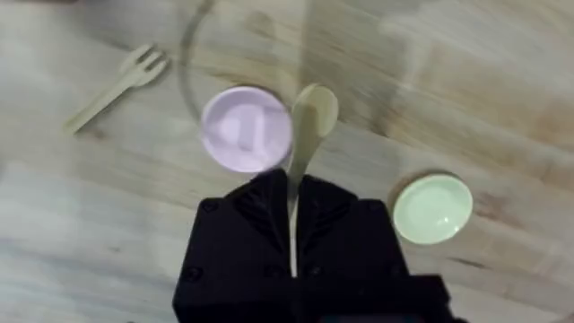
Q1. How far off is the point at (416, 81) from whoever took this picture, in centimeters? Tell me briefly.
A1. The point at (416, 81) is at a depth of 28.4 centimeters.

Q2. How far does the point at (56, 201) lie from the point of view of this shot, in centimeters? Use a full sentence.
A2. In this image, the depth of the point at (56, 201) is roughly 31.7 centimeters.

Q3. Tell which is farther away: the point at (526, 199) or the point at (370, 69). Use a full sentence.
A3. For the point at (526, 199) versus the point at (370, 69), the deeper object is the point at (526, 199).

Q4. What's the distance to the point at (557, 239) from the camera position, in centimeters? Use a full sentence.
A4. The camera sees the point at (557, 239) at a depth of 36.2 centimeters.

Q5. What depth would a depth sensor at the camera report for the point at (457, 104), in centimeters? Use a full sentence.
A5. The estimated depth of the point at (457, 104) from the camera is 29.4 centimeters.

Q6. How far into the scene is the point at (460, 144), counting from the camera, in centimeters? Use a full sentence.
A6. Relative to the camera, the point at (460, 144) sits at a depth of 31.0 centimeters.

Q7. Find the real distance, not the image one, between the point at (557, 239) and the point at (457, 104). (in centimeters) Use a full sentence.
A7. Measured in 3D, the distance from the point at (557, 239) to the point at (457, 104) is 21.1 centimeters.

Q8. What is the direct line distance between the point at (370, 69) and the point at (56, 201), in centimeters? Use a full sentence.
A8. The vector from the point at (370, 69) to the point at (56, 201) has a length of 31.9 centimeters.

